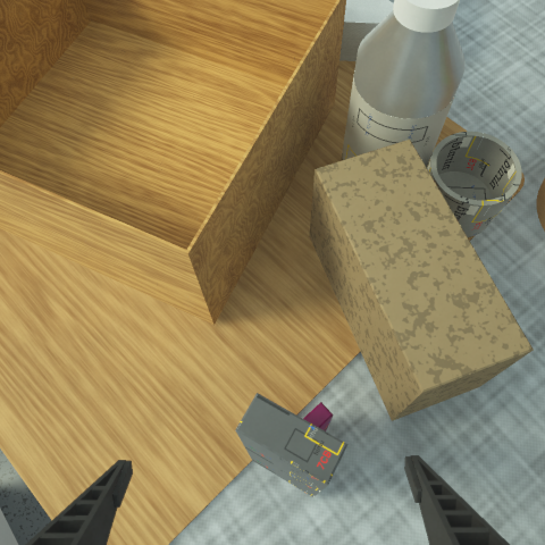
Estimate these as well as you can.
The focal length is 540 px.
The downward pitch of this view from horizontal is 65°.
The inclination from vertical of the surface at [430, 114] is 0°.
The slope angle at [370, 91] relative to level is 89°.
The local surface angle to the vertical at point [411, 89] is 30°.
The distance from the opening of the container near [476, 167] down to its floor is 0.036m.
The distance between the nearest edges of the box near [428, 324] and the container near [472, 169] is 0.019m.
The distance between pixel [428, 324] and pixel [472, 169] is 0.159m.
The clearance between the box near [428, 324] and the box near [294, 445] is 0.046m.
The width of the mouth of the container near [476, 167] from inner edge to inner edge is 0.048m.
